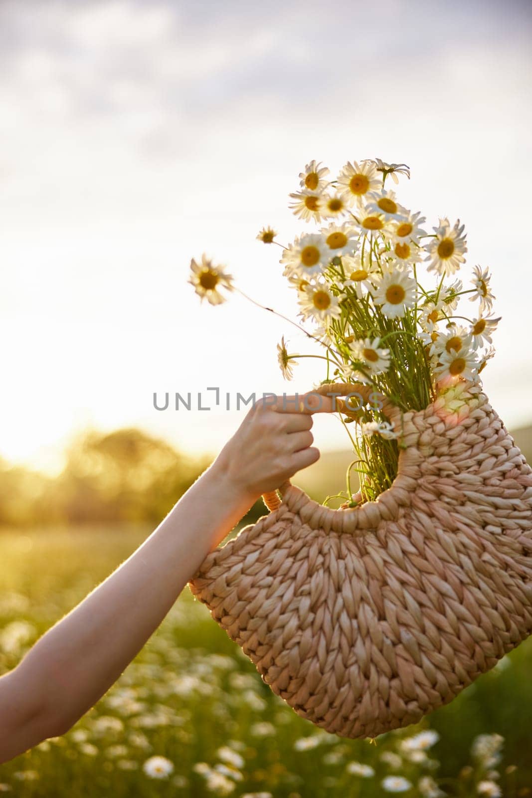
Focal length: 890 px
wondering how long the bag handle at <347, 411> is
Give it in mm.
135 mm.
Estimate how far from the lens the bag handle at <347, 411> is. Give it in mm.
788 mm.
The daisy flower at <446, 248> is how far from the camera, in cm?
76.6 cm.
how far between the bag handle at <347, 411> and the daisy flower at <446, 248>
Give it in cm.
16.5 cm.
